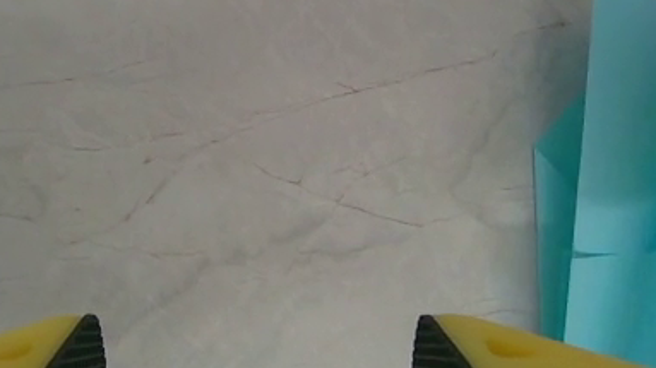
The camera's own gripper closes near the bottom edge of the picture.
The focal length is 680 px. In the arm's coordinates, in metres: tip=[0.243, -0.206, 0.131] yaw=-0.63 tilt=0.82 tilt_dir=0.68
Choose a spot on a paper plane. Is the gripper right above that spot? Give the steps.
Paper plane: at (648, 180)
Going straight down, the gripper lands at: (150, 340)
Error right in the picture: about 0.178 m
Error up in the picture: about 0.054 m
Picture right, in the arm's axes = (cos(yaw), sin(yaw)) = (cos(-0.63), sin(-0.63)) = (0.808, -0.589)
Picture up, in the arm's axes = (-sin(yaw), cos(yaw)) = (0.589, 0.808)
Move = error right * picture right + error up * picture up = 0.178 * (0.808, -0.589) + 0.054 * (0.589, 0.808) = (0.176, -0.061) m
Target = tip + move = (0.243, -0.206) + (0.176, -0.061) = (0.419, -0.267) m
Length of the move = sqrt(0.176^2 + (-0.061)^2) = 0.186 m
Lined up (within 0.02 m)? 0.186 >= 0.02, so no
